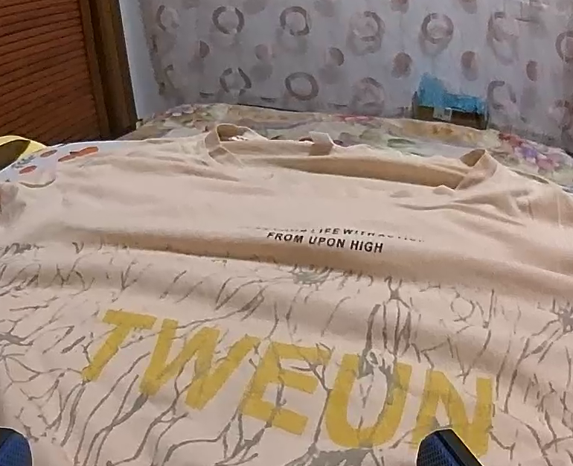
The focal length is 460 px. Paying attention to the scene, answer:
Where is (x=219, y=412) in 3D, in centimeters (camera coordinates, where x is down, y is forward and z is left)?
(7.6, 18.7, 2.7)

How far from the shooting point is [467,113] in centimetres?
174.4

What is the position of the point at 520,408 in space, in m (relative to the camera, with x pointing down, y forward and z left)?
(0.071, 0.177, -0.106)

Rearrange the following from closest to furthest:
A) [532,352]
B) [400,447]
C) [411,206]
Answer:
1. [400,447]
2. [532,352]
3. [411,206]

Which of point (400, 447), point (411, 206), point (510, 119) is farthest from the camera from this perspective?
point (510, 119)

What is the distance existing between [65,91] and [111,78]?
20.5cm

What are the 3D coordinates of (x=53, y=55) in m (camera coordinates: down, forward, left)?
(-0.513, 1.112, 0.611)

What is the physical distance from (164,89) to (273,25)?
67.1 centimetres

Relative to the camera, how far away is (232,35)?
6.773 ft

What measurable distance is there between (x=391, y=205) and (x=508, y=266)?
0.100m

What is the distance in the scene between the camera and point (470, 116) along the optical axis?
1.738m

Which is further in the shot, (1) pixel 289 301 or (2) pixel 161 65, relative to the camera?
(2) pixel 161 65

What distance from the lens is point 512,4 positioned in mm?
1635

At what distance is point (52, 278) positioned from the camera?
0.273m

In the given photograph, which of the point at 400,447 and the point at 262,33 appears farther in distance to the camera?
the point at 262,33

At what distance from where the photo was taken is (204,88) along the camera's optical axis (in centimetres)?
223.0

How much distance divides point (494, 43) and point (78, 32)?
1587mm

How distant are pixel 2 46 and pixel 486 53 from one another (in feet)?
5.802

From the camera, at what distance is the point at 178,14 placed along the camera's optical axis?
206.9cm

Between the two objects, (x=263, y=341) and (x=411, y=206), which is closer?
(x=263, y=341)

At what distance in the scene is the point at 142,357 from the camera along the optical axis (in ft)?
0.718

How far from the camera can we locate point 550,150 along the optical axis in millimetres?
1256

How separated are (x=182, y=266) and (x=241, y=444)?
135 mm
